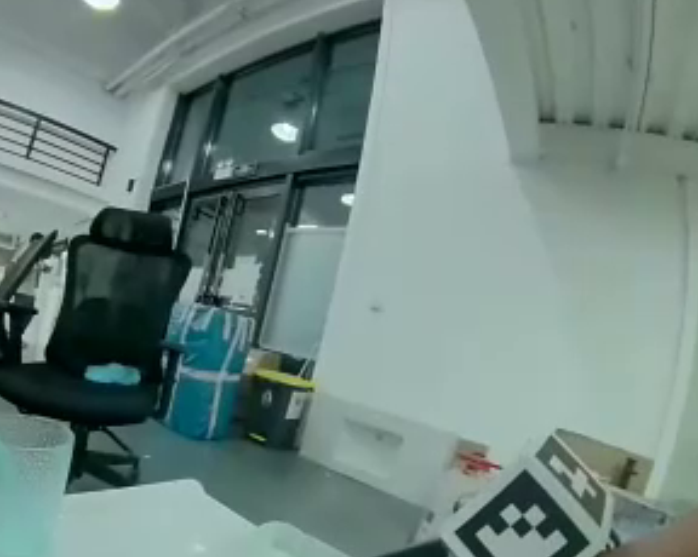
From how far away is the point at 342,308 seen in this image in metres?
2.850

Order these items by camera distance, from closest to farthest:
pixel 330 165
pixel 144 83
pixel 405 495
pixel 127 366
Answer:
pixel 127 366 → pixel 405 495 → pixel 330 165 → pixel 144 83

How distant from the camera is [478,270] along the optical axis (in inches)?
100.91

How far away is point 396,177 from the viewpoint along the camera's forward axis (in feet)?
9.870

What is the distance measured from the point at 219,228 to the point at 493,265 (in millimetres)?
2845

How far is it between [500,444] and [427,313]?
3.119 ft

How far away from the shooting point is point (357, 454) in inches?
94.01

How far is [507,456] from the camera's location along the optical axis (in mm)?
2122

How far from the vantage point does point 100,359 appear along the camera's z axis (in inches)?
42.39

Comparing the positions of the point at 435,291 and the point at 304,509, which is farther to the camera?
the point at 435,291

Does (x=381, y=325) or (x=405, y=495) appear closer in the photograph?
(x=405, y=495)

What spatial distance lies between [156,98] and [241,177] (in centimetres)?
251.2

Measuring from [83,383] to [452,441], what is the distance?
2126mm

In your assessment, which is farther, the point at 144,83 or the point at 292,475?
the point at 144,83

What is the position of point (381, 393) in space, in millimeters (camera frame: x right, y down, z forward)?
(251, 772, 2532)

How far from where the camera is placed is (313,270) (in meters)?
3.524

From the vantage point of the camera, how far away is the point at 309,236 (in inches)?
144.35

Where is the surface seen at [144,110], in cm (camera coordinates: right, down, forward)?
(-285.9, -281.3, 519.2)

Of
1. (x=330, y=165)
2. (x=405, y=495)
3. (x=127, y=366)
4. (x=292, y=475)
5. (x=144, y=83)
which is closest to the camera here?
(x=127, y=366)

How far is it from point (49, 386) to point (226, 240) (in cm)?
341.8

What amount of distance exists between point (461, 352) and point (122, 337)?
202.6 centimetres

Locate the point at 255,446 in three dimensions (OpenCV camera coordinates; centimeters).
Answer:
(-59.6, 114.0, 227.7)

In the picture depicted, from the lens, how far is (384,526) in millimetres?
1605
